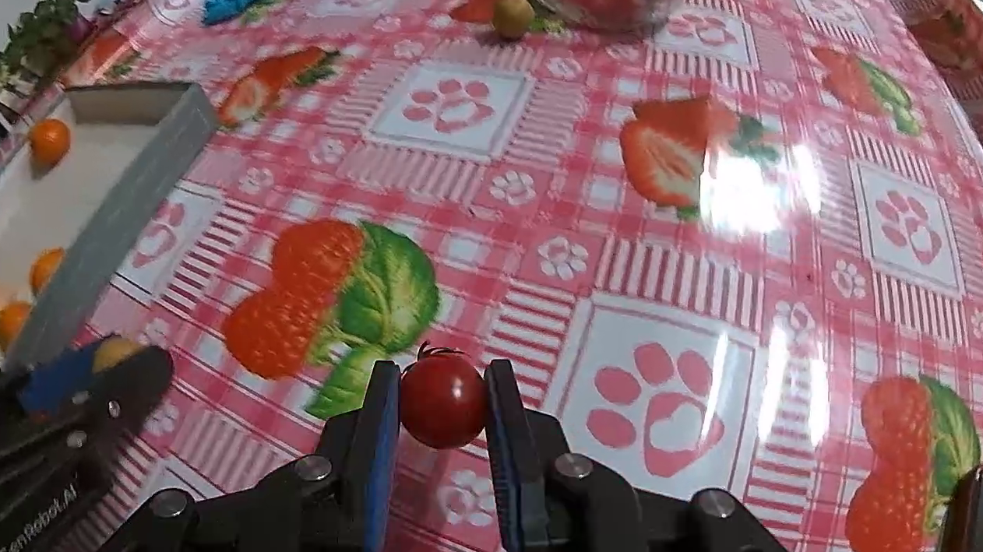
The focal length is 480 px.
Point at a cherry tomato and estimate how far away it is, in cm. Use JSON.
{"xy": [444, 404], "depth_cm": 10.8}
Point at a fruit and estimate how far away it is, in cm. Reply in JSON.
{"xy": [513, 14], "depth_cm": 24.6}
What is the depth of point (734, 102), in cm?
20.8
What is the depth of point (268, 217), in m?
0.216
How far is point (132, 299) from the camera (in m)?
0.205
